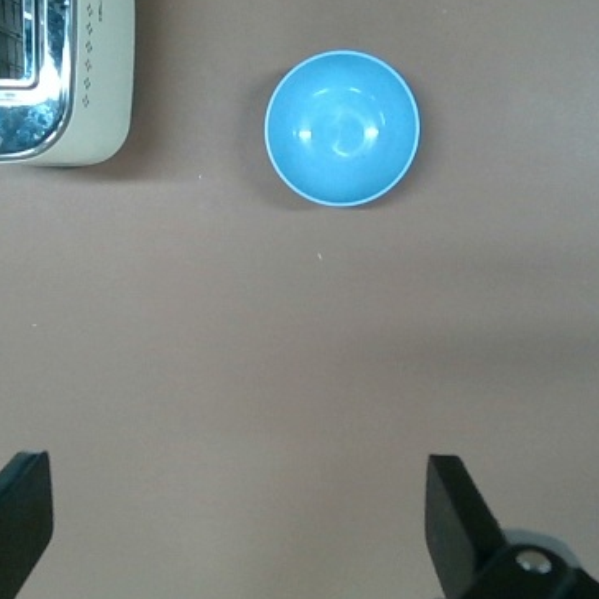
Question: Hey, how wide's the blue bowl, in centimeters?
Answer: 13.8 cm.

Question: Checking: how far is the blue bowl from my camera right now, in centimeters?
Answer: 58.5 cm.

